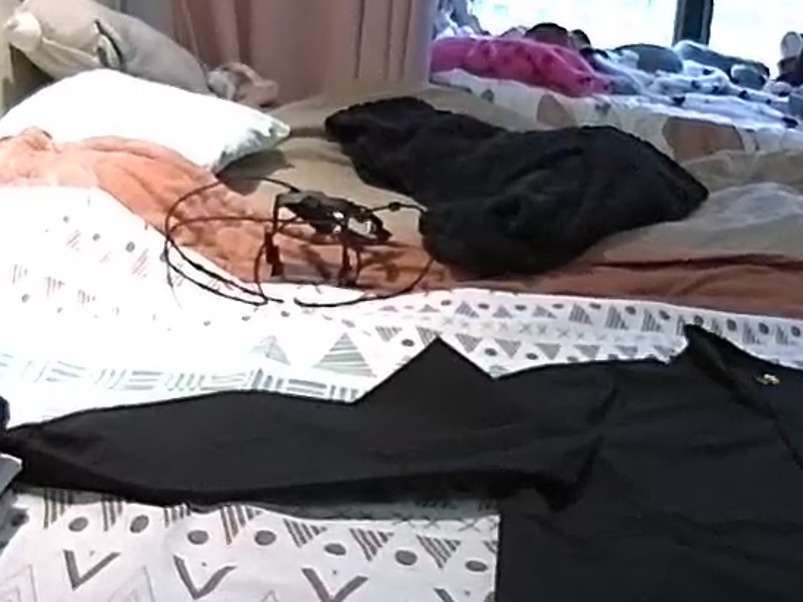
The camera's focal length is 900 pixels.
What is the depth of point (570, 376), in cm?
89.7
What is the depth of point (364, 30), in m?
1.801
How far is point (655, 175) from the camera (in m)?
1.382
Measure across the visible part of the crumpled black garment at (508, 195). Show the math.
Real size ≈ 52.7 cm
Opposite edges: (356, 172), (671, 221)
Apparent size = sqrt((671 - 356)^2 + (221 - 172)^2) = 319 px
